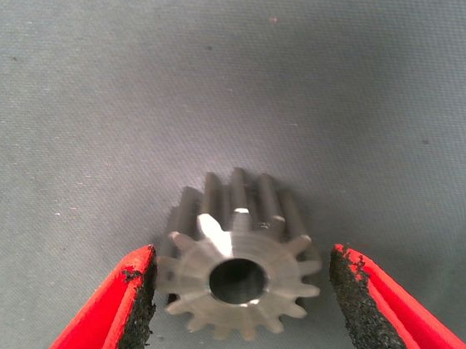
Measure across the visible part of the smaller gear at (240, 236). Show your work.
Physical size ≈ 4.4 cm
Opposite edges: (237, 329), (243, 171)
Size in the image = √((243 - 237)² + (329 - 171)²) = 158 px
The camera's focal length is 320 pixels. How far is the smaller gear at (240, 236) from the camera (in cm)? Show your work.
Distance = focal length × physical size / size in the image = 320 × 4.4 / 158 = 8.9 cm
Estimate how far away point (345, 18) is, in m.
0.08
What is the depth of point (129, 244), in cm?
10.7
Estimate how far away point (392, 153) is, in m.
0.10
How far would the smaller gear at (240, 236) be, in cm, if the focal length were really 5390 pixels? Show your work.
Distance = focal length × physical size / size in the image = 5390 × 4.4 / 158 = 150.1 cm
